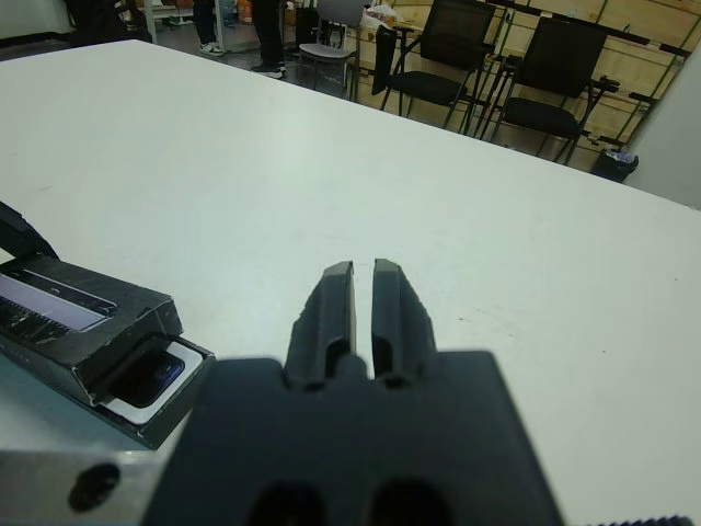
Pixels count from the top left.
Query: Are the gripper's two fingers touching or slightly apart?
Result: Slightly apart
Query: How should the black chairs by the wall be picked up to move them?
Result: Grip the frame or armrests
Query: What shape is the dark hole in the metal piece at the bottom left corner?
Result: Roughly round
Query: How much distance lies between the spot at (x=596, y=509) and the spot at (x=77, y=307), point to point?
Result: The distance from the spot at (x=596, y=509) to the spot at (x=77, y=307) is 273 mm.
Query: The spot at (x=77, y=307) — depth?
Result: The spot at (x=77, y=307) is at a depth of 150 mm.
